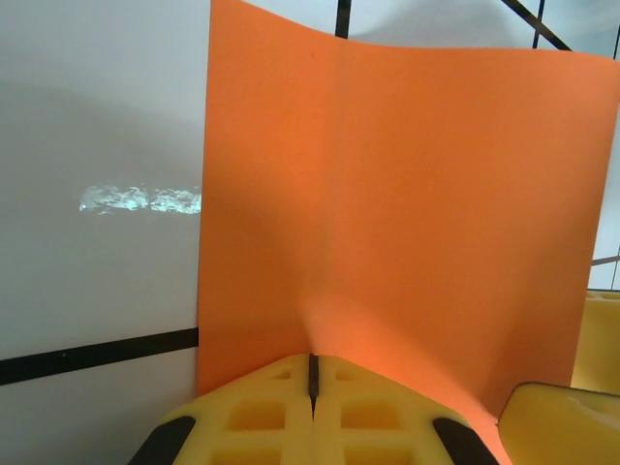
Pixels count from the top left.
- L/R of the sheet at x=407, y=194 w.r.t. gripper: right
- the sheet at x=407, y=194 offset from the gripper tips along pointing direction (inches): 1.0
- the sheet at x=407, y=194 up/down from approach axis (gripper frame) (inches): up 1.5
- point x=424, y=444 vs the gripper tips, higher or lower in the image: lower
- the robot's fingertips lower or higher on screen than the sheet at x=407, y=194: lower
